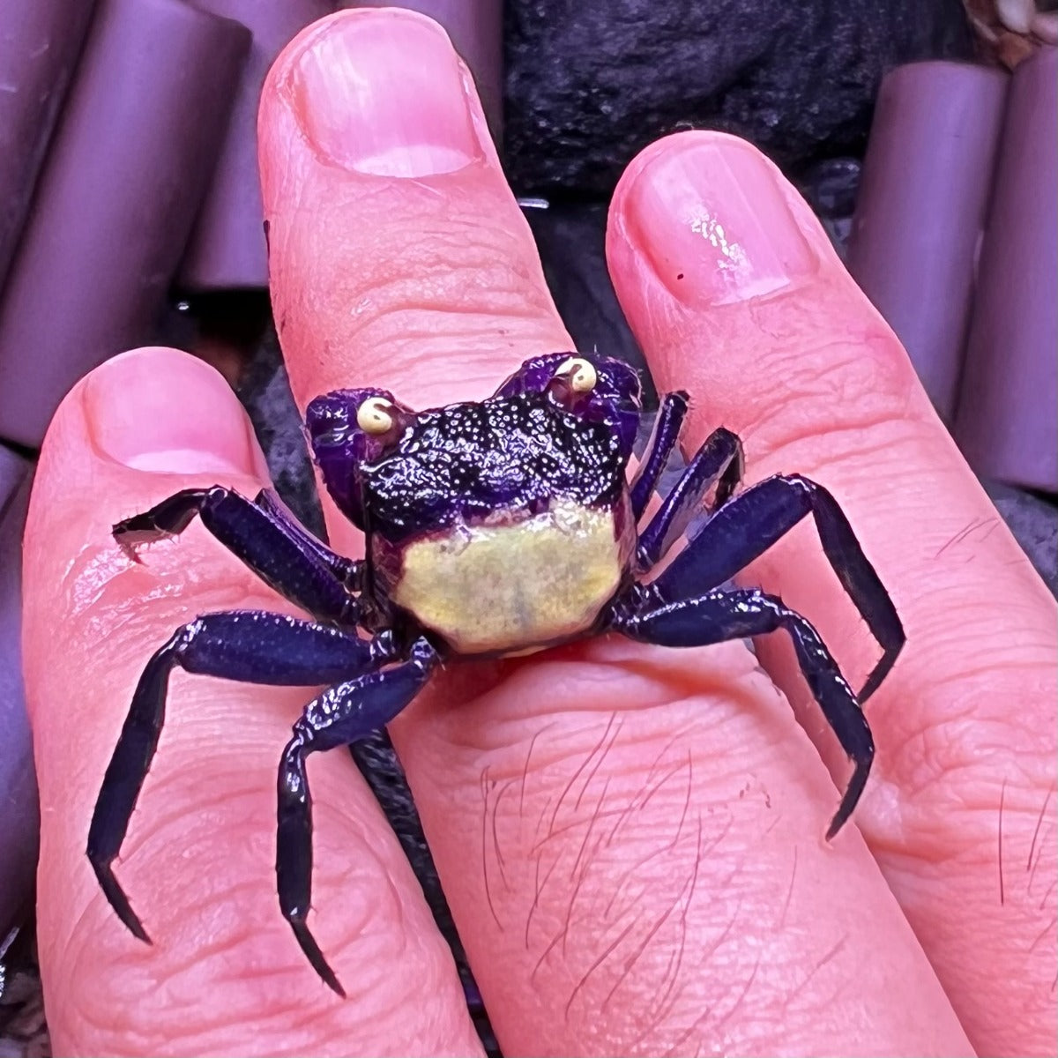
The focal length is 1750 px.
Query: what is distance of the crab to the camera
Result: 111 mm
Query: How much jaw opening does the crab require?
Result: 45 mm
